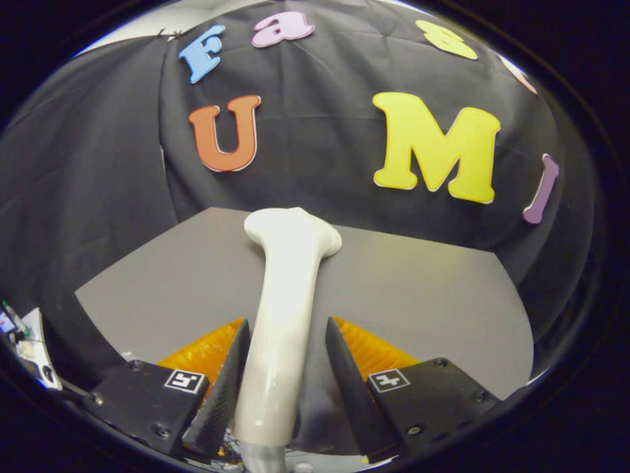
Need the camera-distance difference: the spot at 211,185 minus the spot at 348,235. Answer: 37.7 cm
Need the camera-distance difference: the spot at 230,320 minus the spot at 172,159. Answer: -46.3 cm
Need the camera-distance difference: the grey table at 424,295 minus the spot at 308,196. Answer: -44.1 cm
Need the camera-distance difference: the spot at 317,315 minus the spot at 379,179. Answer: -37.5 cm
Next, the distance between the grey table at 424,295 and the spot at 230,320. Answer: 18.8 cm
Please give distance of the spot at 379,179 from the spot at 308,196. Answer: 22.2 cm
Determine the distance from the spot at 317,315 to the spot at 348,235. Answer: 16.8 cm
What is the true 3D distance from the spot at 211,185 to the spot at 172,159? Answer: 21.5 cm
